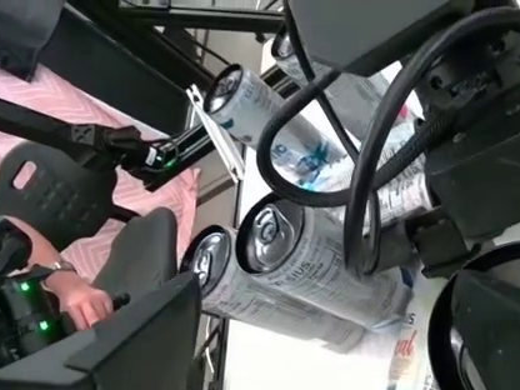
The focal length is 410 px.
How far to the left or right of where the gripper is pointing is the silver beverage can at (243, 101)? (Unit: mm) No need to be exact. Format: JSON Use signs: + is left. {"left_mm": 51}
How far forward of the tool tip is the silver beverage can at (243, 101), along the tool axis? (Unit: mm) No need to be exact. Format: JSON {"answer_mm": 268}
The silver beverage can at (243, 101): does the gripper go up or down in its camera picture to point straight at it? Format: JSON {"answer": "up"}
